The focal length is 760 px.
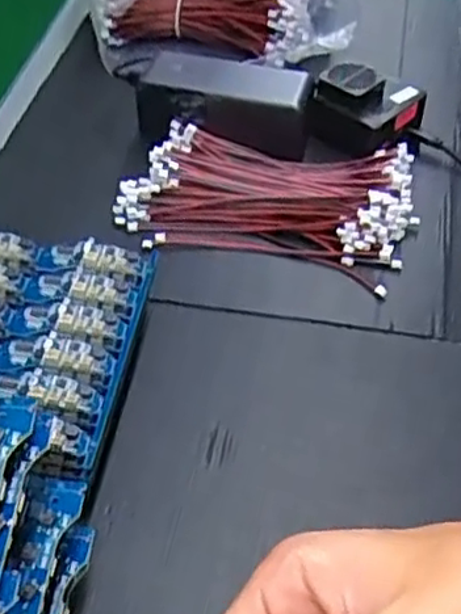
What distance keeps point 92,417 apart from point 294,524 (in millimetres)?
120

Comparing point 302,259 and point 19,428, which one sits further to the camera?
point 302,259

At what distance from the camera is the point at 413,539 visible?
0.749 feet

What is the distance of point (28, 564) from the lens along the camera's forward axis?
0.969 ft

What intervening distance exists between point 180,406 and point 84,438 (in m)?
0.078

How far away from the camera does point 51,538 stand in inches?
12.02

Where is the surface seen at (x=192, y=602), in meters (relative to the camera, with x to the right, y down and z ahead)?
(-0.019, 0.144, 0.353)

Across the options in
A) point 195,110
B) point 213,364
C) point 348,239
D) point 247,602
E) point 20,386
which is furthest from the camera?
point 195,110

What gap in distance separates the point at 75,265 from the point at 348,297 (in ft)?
0.584

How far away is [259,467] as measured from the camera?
413 mm

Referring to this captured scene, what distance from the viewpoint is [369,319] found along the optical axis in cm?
49.0

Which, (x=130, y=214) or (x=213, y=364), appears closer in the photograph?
(x=213, y=364)

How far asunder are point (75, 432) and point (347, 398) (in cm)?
16.5

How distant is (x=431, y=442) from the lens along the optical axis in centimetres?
42.9

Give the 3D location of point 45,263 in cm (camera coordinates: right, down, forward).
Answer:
(-11.0, -2.5, 46.0)

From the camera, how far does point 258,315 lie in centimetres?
49.0

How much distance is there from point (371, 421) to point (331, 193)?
0.607ft

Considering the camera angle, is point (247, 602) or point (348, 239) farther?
point (348, 239)

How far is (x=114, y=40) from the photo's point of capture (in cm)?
70.1

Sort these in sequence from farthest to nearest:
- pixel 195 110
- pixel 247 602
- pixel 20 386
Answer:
pixel 195 110 > pixel 20 386 > pixel 247 602

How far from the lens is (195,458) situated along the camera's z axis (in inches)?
16.34

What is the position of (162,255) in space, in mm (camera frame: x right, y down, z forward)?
(-47, -34, 528)

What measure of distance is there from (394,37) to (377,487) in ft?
1.740
